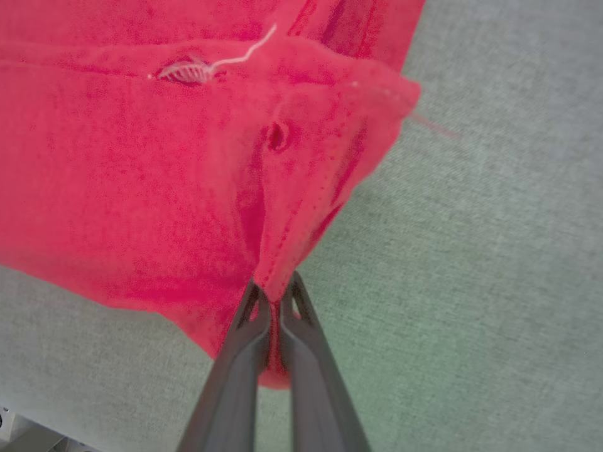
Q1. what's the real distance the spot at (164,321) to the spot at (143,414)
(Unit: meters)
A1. The distance separating the spot at (164,321) and the spot at (143,414) is roughly 0.051 m.

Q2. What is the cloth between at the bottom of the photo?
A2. The gripper's fingers

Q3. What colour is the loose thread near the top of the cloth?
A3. The loose thread is white or very pale pink.

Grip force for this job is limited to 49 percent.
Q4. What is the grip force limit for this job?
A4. 49 percent

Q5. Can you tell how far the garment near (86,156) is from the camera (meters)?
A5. The camera sees the garment near (86,156) at a depth of 0.108 m.

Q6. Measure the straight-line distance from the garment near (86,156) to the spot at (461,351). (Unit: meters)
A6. From the garment near (86,156) to the spot at (461,351) it is 0.163 m.

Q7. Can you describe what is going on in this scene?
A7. A gripper with dark fingers is pinching part of a bright pinkish-red piece of cloth. The cloth has visible seams, a small hole and a patch of pale loose thread, and it lies on a plain greyish-green surface.

